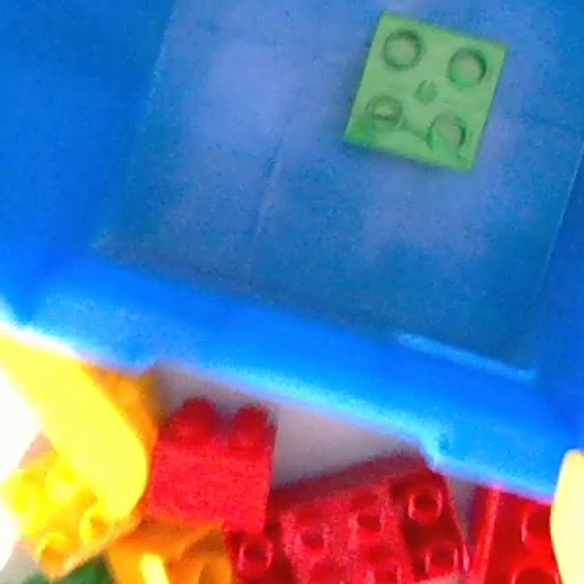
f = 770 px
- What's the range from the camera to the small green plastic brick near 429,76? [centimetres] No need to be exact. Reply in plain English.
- The z-distance from the camera to the small green plastic brick near 429,76 is 21 centimeters.
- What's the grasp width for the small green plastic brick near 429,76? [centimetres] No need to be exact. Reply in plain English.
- The span of the small green plastic brick near 429,76 from edge to edge is 4 centimeters.
